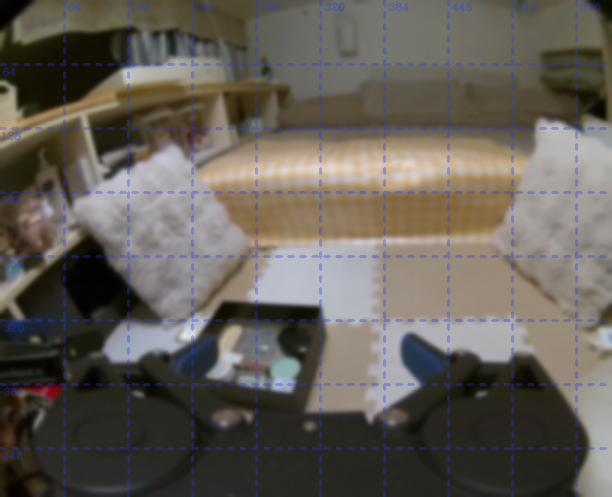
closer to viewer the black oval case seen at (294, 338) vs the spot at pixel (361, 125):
black oval case seen at (294, 338)
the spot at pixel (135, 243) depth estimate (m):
0.516
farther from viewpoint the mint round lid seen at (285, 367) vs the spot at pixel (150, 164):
spot at pixel (150, 164)
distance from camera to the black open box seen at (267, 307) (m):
0.507
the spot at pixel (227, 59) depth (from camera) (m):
1.487
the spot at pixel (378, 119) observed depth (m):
1.489
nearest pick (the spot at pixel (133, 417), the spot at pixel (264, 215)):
spot at pixel (133, 417)
